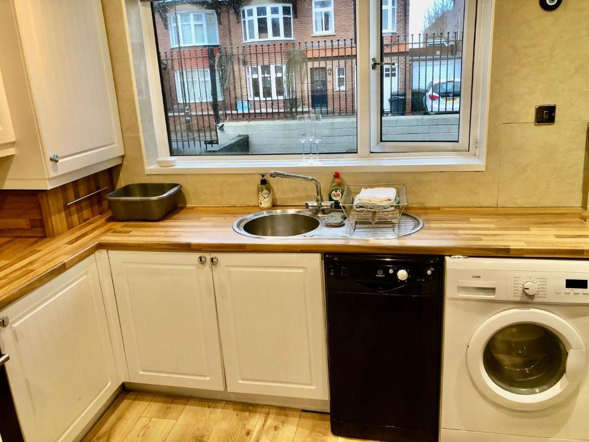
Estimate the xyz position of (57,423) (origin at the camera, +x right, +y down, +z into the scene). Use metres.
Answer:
(-0.93, 0.79, 1.92)

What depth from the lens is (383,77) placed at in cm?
246

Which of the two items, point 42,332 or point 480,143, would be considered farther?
point 480,143

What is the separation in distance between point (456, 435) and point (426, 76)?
5.40 ft

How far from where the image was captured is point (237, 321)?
214 cm

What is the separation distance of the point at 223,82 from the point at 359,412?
69.9 inches

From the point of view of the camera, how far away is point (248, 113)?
2.67m

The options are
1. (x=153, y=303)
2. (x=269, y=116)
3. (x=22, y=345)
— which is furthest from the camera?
(x=269, y=116)

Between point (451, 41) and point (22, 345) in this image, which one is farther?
point (451, 41)

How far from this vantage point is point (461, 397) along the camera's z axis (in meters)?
1.96

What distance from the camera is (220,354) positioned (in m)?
2.22

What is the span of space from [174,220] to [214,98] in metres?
0.74

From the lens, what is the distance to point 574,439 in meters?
1.93

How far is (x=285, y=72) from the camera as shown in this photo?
2582mm

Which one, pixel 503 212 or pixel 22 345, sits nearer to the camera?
pixel 22 345

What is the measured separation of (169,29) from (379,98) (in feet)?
3.85

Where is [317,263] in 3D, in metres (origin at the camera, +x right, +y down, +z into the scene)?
(0.09, 0.17, 1.98)

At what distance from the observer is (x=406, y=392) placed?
2008mm

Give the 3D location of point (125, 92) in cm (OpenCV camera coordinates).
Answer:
(-87, -66, 252)

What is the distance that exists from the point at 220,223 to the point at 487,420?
1.42 metres

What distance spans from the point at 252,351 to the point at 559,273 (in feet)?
4.18

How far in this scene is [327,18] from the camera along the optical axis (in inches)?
96.3

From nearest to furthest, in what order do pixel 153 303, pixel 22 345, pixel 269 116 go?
pixel 22 345
pixel 153 303
pixel 269 116
